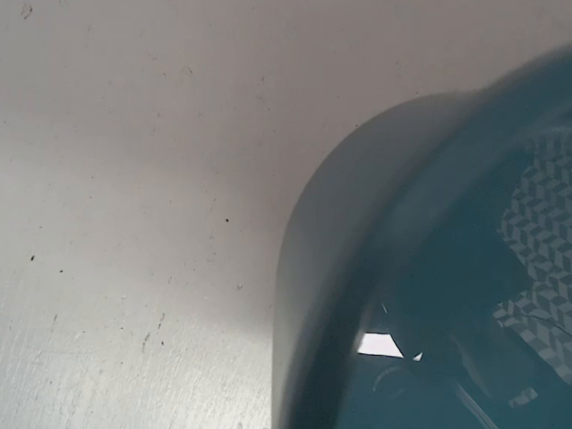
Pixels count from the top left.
Operator: Estimate depth: pixel [252, 170]. Tell me briefly.
Robot: I'd say 21.5 cm.
Operator: Estimate depth: pixel [297, 70]. Tell me briefly.
Robot: I'd say 21.4 cm.
Operator: Estimate depth: pixel [159, 356]. Tell me briefly.
Robot: I'd say 21.7 cm.
Operator: Estimate depth: pixel [16, 285]. Tell me briefly.
Robot: I'd say 20.0 cm.
Operator: Estimate depth: pixel [24, 260]. Tell me briefly.
Robot: I'd say 19.9 cm.
Operator: Estimate depth: pixel [13, 214]. Tell me briefly.
Robot: I'd say 19.6 cm.
Operator: From the camera's point of view, is pixel [570, 4] more than 10 cm away?
Robot: yep
Operator: How distant is pixel [16, 285] from pixel [297, 70]? Tell me briefly.
Robot: That's roughly 14.2 cm.
